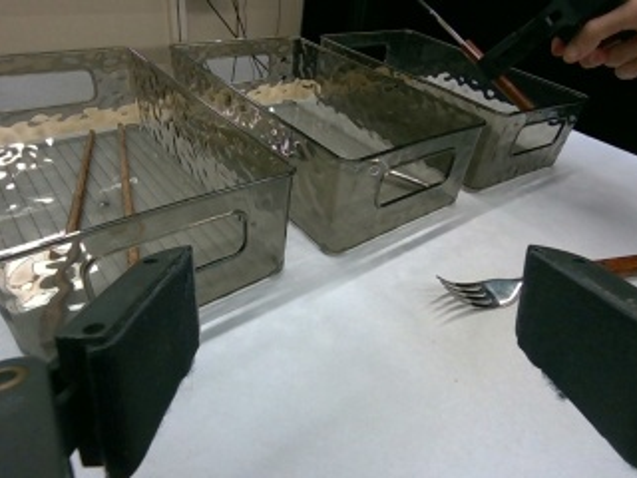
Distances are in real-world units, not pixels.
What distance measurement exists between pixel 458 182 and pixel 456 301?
12.4cm

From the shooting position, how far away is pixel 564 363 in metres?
0.08

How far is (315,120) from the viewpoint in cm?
49.7

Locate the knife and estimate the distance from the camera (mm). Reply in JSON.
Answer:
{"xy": [514, 92], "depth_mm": 430}

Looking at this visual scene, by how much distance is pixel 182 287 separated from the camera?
3.51 inches

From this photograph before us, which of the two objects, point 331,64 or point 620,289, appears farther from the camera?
point 331,64

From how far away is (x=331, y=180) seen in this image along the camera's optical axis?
27.2cm

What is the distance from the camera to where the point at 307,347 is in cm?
24.1

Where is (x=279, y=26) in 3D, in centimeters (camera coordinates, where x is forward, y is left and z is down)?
(143.7, 12.9, -70.7)

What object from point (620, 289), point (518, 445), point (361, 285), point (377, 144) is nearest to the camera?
point (620, 289)

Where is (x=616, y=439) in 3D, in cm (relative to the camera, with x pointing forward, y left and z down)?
(7.0, -4.9, 3.3)

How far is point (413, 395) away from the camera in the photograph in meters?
0.22

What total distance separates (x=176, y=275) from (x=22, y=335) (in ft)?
0.49

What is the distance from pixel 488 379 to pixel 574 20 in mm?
296

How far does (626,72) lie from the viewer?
0.36m

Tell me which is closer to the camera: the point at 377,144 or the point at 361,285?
the point at 361,285

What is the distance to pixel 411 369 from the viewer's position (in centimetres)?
23.7

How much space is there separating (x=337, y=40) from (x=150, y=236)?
41.6 cm
